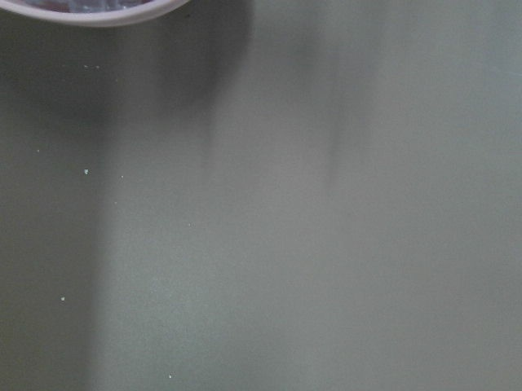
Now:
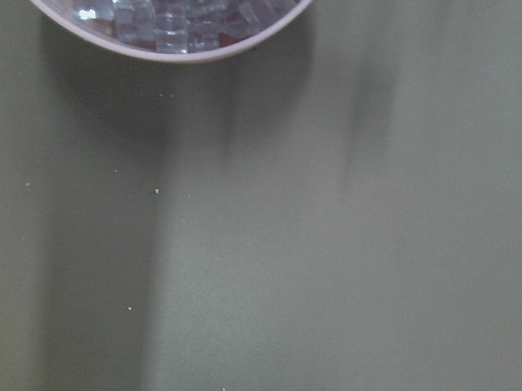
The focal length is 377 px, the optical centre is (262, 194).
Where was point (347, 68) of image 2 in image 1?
[288, 36]
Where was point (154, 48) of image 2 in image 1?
[66, 10]
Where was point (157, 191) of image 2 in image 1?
[86, 171]
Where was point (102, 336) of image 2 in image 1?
[35, 330]
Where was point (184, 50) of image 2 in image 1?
[103, 12]
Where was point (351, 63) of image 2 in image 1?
[293, 31]
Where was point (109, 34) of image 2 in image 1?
out of view
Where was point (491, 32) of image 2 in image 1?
out of view
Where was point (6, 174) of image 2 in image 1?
out of view
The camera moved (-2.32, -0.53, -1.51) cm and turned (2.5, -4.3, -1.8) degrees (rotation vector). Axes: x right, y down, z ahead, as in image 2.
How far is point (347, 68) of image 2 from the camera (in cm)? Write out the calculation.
In image 1: (288, 36)
Lens distortion: small
With the camera's turn undone = (288, 36) rotated by (-2.5, 4.3, 1.8) degrees = (321, 55)
Disparity in x = 321 - 347 = -26 px
Pixels from centre = 321 - 262 = 59 px
Depth = (focal length * move right - pixels from centre * move ahead) / disparity = (377 * (-2.32) - 59 * (-1.51)) / (-26) = (-874.64 - (-89.09)) / (-26) = -785.55 / (-26) = 30.2 cm
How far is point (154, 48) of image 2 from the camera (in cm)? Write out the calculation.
In image 1: (66, 10)
Lens distortion: small
With the camera's turn undone = (66, 10) rotated by (-2.5, 4.3, 1.8) degrees = (109, 31)
Disparity in x = 109 - 154 = -45 px
Pixels from centre = 109 - 262 = -153 px
Depth = (focal length * move right - pixels from centre * move ahead) / disparity = (377 * (-2.32) - (-153) * (-1.51)) / (-45) = (-874.64 - 231.03) / (-45) = -1105.67 / (-45) = 24.6 cm
